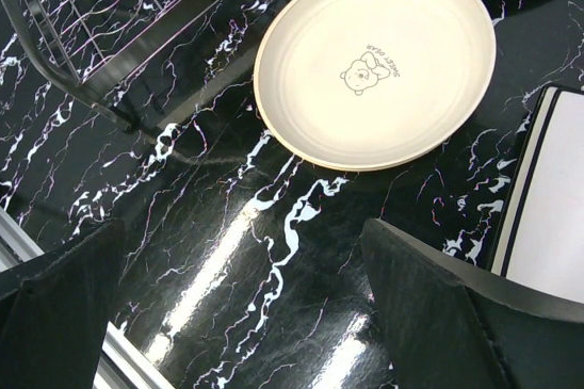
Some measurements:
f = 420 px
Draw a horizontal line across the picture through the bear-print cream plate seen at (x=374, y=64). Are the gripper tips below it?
Yes.

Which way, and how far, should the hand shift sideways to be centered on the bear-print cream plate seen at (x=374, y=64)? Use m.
0.118 meters right, roughly.

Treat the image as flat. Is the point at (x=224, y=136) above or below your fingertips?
In the image, the point at (x=224, y=136) is above the fingertips.

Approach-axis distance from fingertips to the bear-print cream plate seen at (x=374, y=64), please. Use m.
Approx. 0.236 meters.

